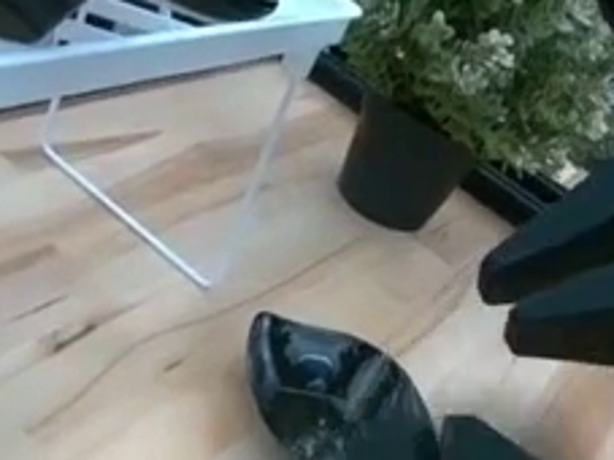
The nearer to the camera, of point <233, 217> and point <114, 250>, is point <114, 250>.
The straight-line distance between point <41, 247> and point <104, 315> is 4.9 centimeters.
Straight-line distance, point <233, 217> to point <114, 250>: 8.8 centimeters.
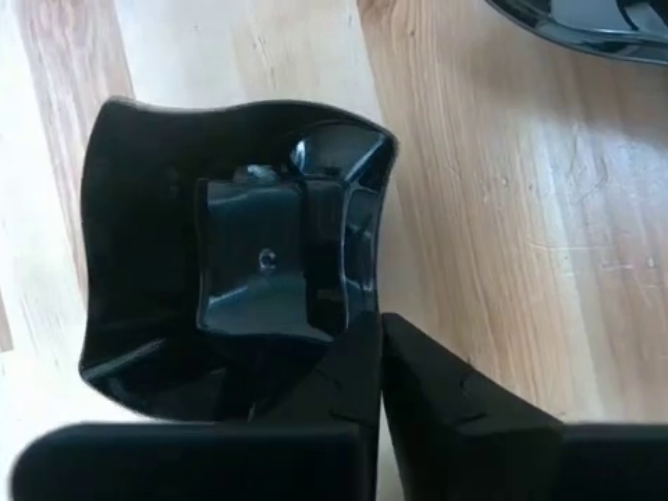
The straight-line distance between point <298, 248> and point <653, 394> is 10.5 centimeters.
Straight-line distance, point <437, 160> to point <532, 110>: 2.9 centimeters.
